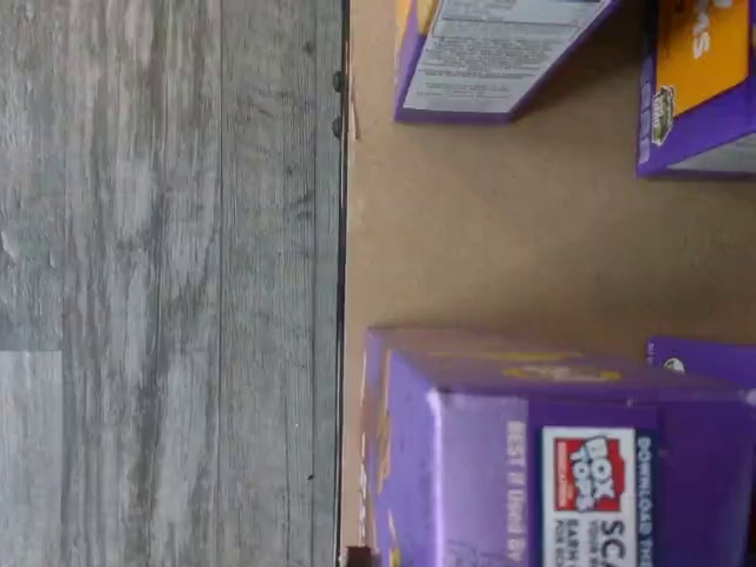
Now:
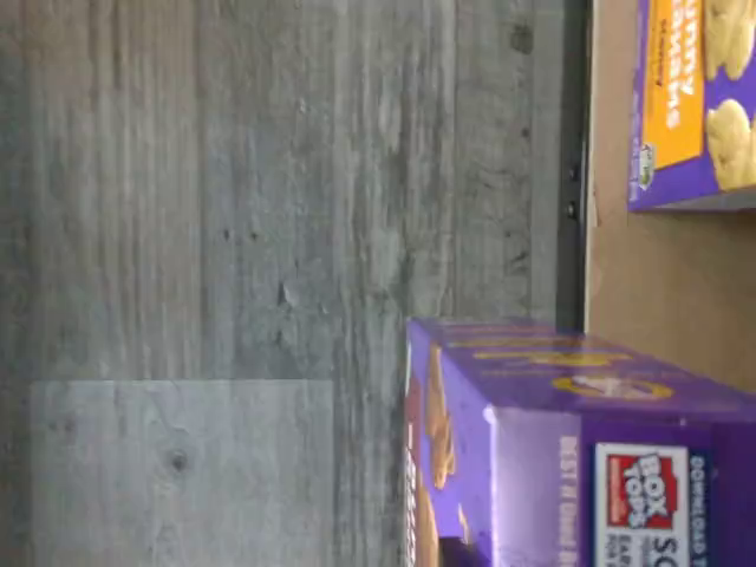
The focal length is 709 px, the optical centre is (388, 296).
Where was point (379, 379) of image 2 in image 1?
[124, 350]
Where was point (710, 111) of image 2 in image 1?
out of view
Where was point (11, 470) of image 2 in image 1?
out of view
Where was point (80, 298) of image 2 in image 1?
out of view
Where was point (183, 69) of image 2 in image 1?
out of view
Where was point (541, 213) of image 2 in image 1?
[329, 146]
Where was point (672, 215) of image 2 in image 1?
[450, 127]
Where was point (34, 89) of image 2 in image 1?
out of view
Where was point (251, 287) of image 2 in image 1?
out of view
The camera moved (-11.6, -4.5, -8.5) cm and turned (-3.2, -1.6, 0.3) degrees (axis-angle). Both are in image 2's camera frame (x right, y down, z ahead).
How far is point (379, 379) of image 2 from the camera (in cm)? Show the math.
Match in image 1: (124, 350)
Lens distortion: small
With the camera's turn undone = (124, 350) rotated by (3.2, 1.6, -0.3) degrees = (147, 311)
Parallax in x = 147 - 379 = -232 px
Pixels from centre = 147 - 388 = -241 px
Depth = (focal length * move right - pixels from centre * move ahead) / parallax = (709 * (-11.6) - (-241) * (-8.5)) / (-232) = (-8224.4 - 2048.5) / (-232) = -10272.9 / (-232) = 44.3 cm
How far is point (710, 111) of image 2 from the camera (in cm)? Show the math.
Match in image 1: out of view, so can't triangulate
Depth by eye ~ 28.5 cm
